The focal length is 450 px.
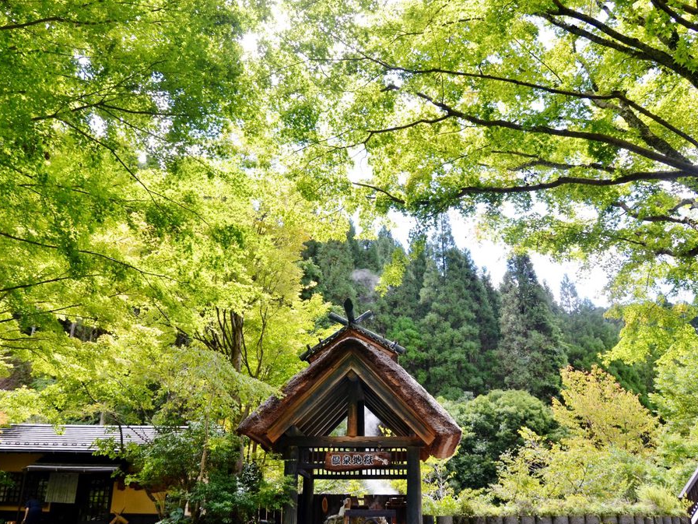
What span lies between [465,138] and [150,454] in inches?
273

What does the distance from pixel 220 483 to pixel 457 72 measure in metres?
6.13

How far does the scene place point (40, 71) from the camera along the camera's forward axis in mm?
3637

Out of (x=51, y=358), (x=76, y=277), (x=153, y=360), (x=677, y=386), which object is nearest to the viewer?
(x=76, y=277)

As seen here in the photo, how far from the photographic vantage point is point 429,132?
715 cm

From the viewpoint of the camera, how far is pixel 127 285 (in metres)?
6.35

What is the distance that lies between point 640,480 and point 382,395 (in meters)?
11.2

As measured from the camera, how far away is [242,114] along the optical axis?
5.54 m

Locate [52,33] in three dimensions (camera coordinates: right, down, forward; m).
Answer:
(-2.75, -2.12, 4.15)

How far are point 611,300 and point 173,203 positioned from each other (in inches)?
366

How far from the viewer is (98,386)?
26.0 feet

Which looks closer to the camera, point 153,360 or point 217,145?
point 217,145

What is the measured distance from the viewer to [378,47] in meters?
5.81

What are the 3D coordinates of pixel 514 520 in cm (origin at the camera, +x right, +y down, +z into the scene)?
(230, 358, 621)

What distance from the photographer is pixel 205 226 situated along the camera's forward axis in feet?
19.4

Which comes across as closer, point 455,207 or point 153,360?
point 455,207

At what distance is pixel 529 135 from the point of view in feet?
18.5

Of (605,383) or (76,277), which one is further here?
(605,383)

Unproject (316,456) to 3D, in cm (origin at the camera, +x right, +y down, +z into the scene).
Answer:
(-47, 279, 641)

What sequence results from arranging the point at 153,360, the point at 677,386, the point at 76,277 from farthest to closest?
the point at 677,386 → the point at 153,360 → the point at 76,277

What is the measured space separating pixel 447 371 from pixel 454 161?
98.9ft

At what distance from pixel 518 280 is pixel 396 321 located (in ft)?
37.8

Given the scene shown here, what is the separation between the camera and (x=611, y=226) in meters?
7.64
